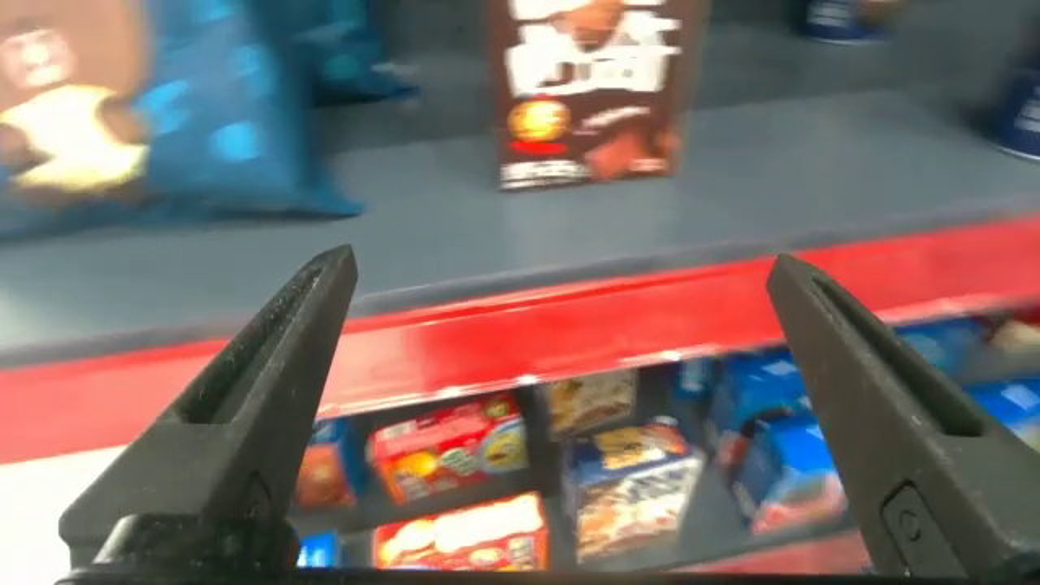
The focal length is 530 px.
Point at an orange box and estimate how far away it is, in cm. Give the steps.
Location: (485, 537)
Opposite edges: (376, 531), (546, 531)
Span in the image = 546 - 376 = 170 px
Actual span ≈ 15.8 cm
Depth = focal length * actual span / span in the image = 530 * 15.8 / 170 = 49.3 cm
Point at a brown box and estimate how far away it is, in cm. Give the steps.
Location: (593, 57)
Opposite edges: (496, 95), (686, 95)
Span in the image = 686 - 496 = 190 px
Actual span ≈ 9.4 cm
Depth = focal length * actual span / span in the image = 530 * 9.4 / 190 = 26.2 cm
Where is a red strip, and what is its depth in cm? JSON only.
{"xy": [558, 332], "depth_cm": 25.4}
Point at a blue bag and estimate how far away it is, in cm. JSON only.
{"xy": [156, 137], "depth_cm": 24.1}
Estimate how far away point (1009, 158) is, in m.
0.294
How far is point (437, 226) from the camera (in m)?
0.278
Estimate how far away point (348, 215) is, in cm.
28.9
